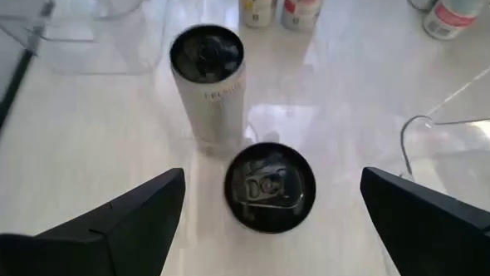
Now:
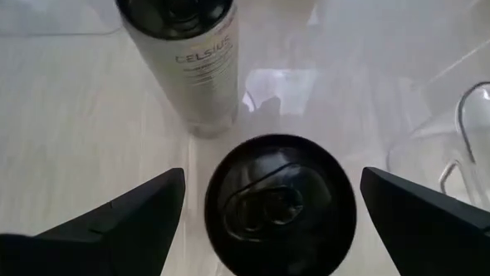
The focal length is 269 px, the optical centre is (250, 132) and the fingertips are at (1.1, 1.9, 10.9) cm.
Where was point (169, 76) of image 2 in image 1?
[197, 107]
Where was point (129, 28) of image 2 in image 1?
[175, 75]
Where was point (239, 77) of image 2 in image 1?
[244, 113]
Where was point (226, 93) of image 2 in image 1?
[235, 121]
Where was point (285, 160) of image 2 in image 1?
[275, 160]
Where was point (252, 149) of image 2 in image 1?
[252, 151]
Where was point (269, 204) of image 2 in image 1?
[264, 183]
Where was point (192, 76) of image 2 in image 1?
[213, 108]
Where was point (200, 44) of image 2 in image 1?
[221, 86]
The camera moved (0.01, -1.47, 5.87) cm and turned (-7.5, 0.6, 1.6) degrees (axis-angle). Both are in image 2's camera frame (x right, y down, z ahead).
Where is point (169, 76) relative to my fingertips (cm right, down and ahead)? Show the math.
Same point in image 1: (197, 107)
Lens distortion: small
Corrected for the turn = (197, 107) rotated by (7.5, -0.6, -1.6) degrees = (192, 72)
Shift in x = 192 - 169 = 23 px
Pixels from centre = 192 - 250 = -58 px
Depth = (focal length × move right - pixels from centre × move ahead) / shift = (269 × 0.01 - (-58) × 5.87) / 23 = (2.69 - (-340.46)) / 23 = 343.15 / 23 = 14.9 cm
Right of the camera = (x - centre x) × depth / focal length = (169 - 250) × 14.9 / 269 = -4.5 cm
Down from the camera = (y - centre y) × depth / focal length = (76 - 132) × 14.9 / 269 = -3.1 cm
Offset = (right, down, depth) - fingertips = (-4.5, -3.1, 14.9) - (1.1, 1.9, 10.9) = (-5.6, -5.0, 4.0) cm
If I closed now, would that point be between the fingertips? no
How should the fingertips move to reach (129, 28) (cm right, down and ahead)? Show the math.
Same point in image 1: (175, 75)
Lens distortion: small
Corrected for the turn = (175, 75) rotated by (7.5, -0.6, -1.6) degrees = (167, 39)
Shift in x = 167 - 129 = 38 px
Pixels from centre = 167 - 250 = -83 px
Depth = (focal length × move right - pixels from centre × move ahead) / shift = (269 × 0.01 - (-83) × 5.87) / 38 = (2.69 - (-487.21)) / 38 = 489.9 / 38 = 12.9 cm
Right of the camera = (x - centre x) × depth / focal length = (129 - 250) × 12.9 / 269 = -5.8 cm
Down from the camera = (y - centre y) × depth / focal length = (28 - 132) × 12.9 / 269 = -5.0 cm
Offset = (right, down, depth) - fingertips = (-5.8, -5.0, 12.9) - (1.1, 1.9, 10.9) = (-6.9, -6.9, 2.0) cm
If I closed now, would that point be between the fingertips? no
